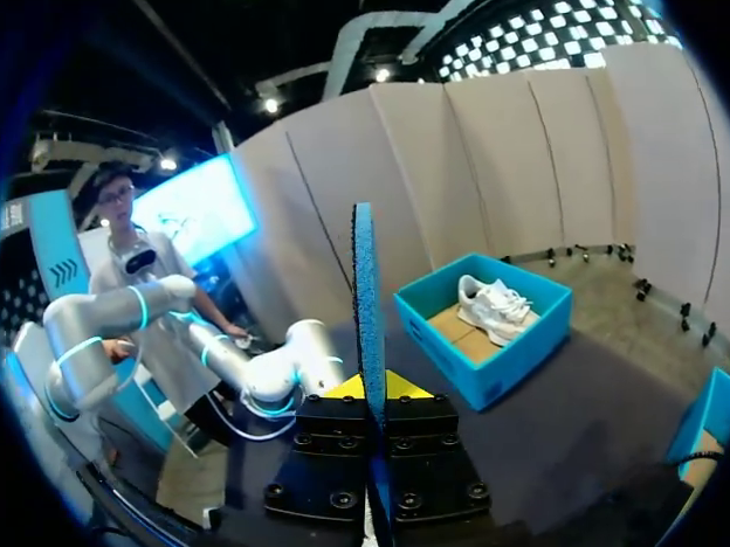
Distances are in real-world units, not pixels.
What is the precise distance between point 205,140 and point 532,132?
5997 mm

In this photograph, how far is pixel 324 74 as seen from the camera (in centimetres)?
415.0

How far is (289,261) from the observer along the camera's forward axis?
1.915m

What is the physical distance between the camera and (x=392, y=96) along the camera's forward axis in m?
1.471

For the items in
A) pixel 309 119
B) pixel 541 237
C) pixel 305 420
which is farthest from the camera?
pixel 541 237

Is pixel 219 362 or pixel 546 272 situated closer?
pixel 219 362

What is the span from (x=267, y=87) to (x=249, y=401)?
6.152 metres

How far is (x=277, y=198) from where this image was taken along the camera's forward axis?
1730 mm

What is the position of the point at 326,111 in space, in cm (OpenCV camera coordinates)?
(-28.9, -117.1, 149.3)

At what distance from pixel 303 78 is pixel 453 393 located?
6203mm

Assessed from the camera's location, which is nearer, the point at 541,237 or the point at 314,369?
the point at 314,369

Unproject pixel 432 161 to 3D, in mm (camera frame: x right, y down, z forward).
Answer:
(513, -876, 1734)

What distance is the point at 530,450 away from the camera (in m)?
0.270

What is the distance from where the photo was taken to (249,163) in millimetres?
1627

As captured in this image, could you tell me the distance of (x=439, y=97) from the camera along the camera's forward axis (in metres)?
1.639

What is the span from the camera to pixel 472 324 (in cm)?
62.7

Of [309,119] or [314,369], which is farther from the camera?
[309,119]

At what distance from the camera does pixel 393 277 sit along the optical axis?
1.964 meters

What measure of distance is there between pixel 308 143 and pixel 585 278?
99.88 inches

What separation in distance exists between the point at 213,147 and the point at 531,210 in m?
5.943

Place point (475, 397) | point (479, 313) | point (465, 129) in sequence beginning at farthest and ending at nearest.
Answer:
point (465, 129) > point (479, 313) > point (475, 397)

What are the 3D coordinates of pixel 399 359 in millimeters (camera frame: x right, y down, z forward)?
(93, 234, 640)

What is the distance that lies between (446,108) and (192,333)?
7.461ft
